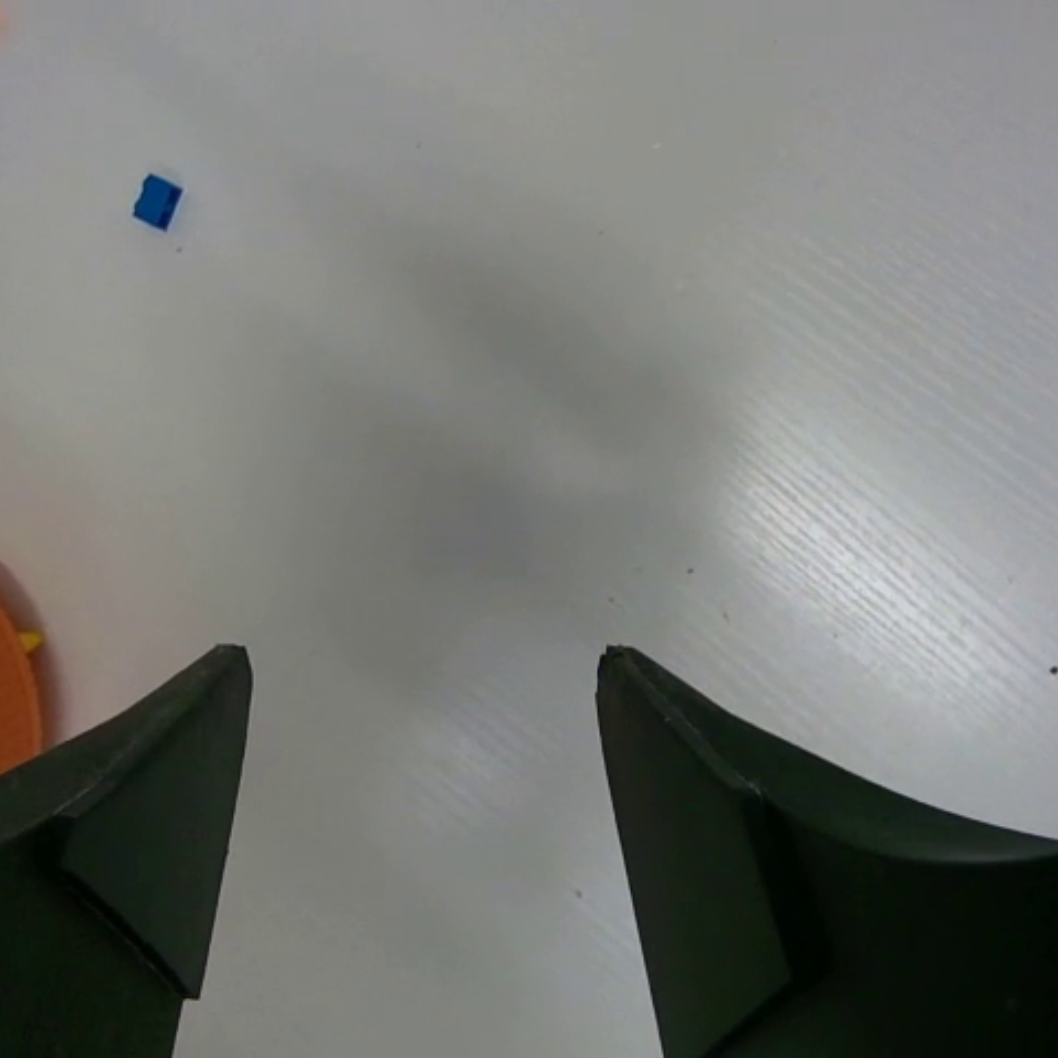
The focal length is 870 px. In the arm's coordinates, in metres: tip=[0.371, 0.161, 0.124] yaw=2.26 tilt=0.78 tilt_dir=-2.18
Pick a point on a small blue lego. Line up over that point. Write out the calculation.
Small blue lego: pixel (159, 199)
Spot straight below the gripper: (535, 560)
Offset right in the picture ≈ -0.128 m
Offset up in the picture ≈ 0.122 m
Picture right, in the arm's axes = (cos(yaw), sin(yaw)) = (cos(2.26), sin(2.26)) = (-0.636, 0.772)
Picture up, in the arm's axes = (-sin(yaw), cos(yaw)) = (-0.772, -0.636)
Move = offset right × picture right + offset up × picture up = -0.128 × (-0.636, 0.772) + 0.122 × (-0.772, -0.636) = (-0.013, -0.176) m
New position = tip + move = (0.371, 0.161) + (-0.013, -0.176) = (0.358, -0.015) m
Length of the move = √((-0.013)² + (-0.176)²) = 0.176 m
Lined up to begin with (within 0.02 m)? 0.176 ≥ 0.02, so no
